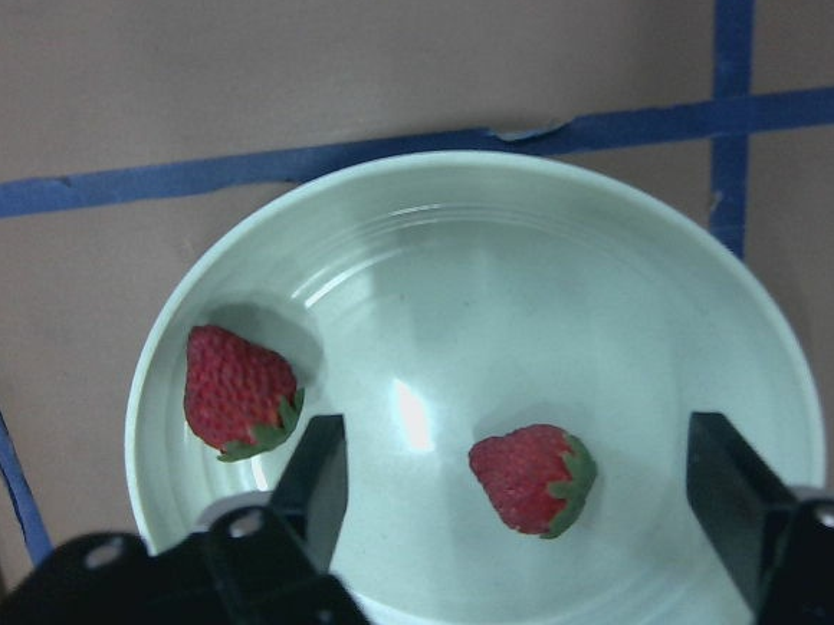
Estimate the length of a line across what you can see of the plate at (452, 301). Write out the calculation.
Actual size ≈ 18.3 cm
Opposite edges: (133, 386), (814, 389)
Apparent size = √((814 − 133)² + (389 − 386)²) = 681 px
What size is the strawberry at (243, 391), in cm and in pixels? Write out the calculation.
Actual size ≈ 3.4 cm
Opposite edges: (240, 458), (246, 341)
Apparent size = √((246 − 240)² + (458 − 341)²) = 117 px
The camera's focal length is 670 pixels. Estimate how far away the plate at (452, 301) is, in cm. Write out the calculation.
Distance from the camera = focal length × actual size / apparent size = 670 × 18.3 / 681 = 18.0 cm
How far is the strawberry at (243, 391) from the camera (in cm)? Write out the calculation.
Distance from the camera = focal length × actual size / apparent size = 670 × 3.4 / 117 = 19.5 cm
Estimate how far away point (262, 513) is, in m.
0.106
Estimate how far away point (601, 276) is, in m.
0.184
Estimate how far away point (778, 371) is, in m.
0.179
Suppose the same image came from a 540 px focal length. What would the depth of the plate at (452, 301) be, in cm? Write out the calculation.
Distance from the camera = focal length × actual size / apparent size = 540 × 18.3 / 681 = 14.5 cm
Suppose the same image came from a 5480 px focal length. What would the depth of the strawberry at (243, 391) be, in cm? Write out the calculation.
Distance from the camera = focal length × actual size / apparent size = 5480 × 3.4 / 117 = 159.2 cm
